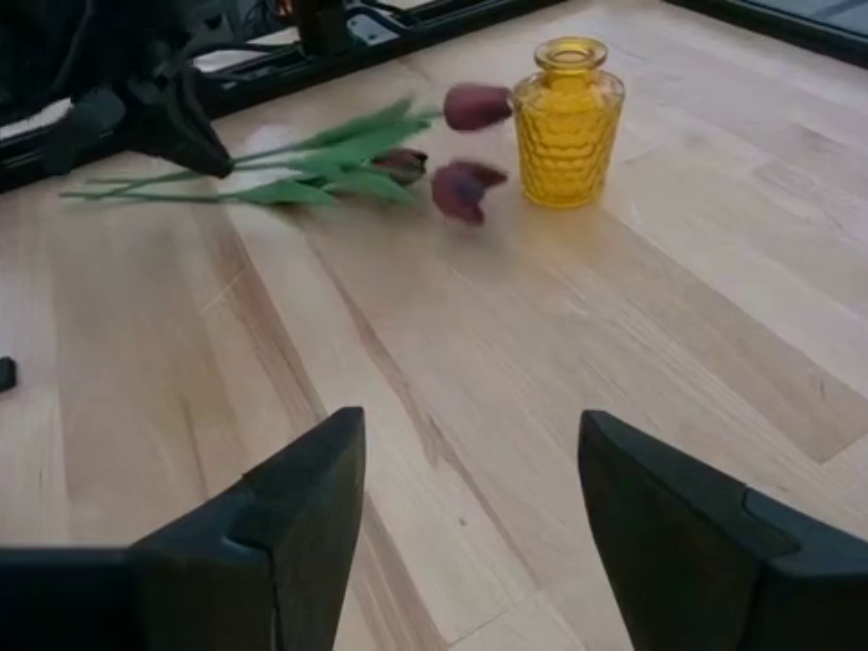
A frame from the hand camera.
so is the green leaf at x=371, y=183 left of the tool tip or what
Yes
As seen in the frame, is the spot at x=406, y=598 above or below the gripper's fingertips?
Below
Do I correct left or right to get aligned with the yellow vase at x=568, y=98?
right
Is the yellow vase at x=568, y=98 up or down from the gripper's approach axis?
up
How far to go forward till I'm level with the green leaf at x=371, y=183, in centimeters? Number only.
36.7
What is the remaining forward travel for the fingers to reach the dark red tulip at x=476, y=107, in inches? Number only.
15.0
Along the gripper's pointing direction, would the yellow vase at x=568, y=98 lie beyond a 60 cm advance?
No
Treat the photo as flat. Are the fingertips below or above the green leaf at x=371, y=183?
Below
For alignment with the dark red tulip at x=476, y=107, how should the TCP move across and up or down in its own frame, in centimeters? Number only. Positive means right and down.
[3.1, -5.7]
